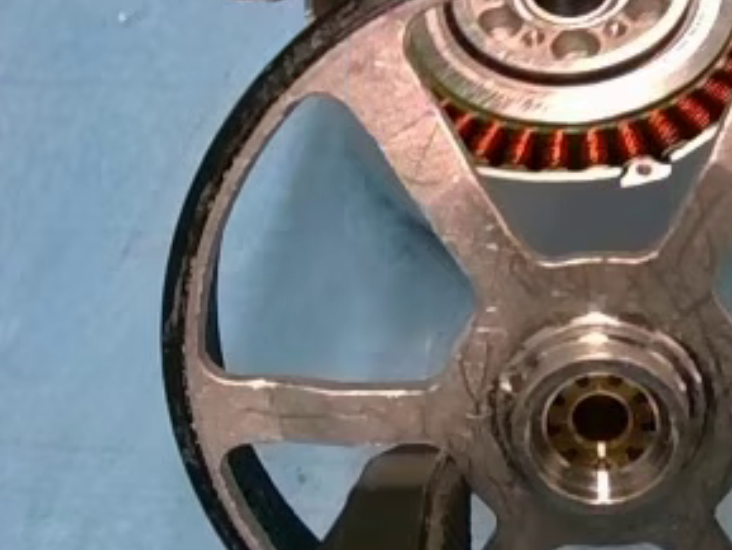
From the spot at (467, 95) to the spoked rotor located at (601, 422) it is 8.0 centimetres.
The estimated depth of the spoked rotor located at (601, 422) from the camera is 9.1 centimetres.
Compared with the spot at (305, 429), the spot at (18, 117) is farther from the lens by 13.0 centimetres.
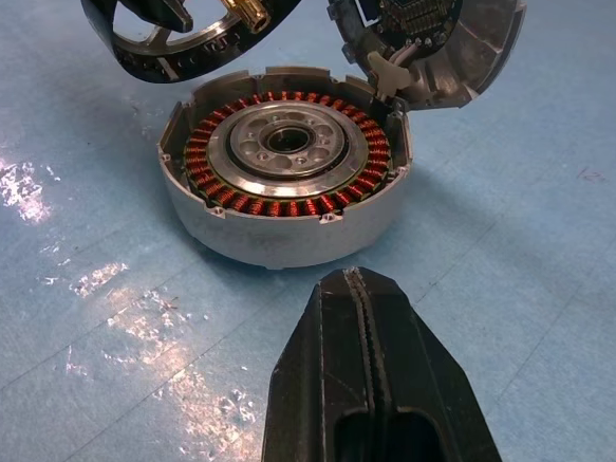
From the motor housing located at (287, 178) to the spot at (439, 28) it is 7.1 centimetres.
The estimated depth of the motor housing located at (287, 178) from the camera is 15.1 centimetres.
